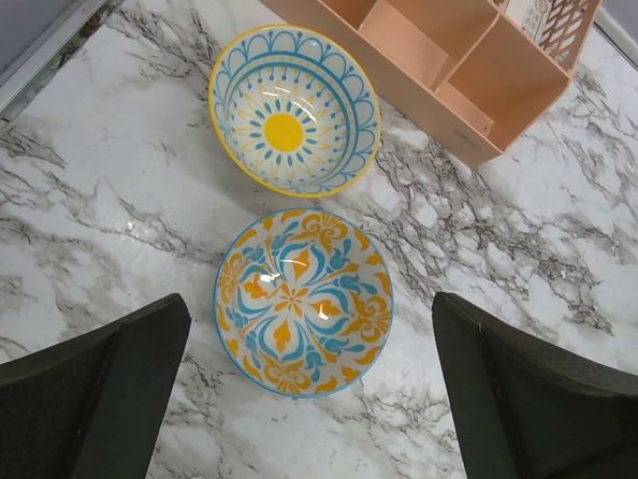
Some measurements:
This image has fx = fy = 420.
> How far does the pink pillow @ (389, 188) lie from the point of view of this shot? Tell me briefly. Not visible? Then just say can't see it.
can't see it
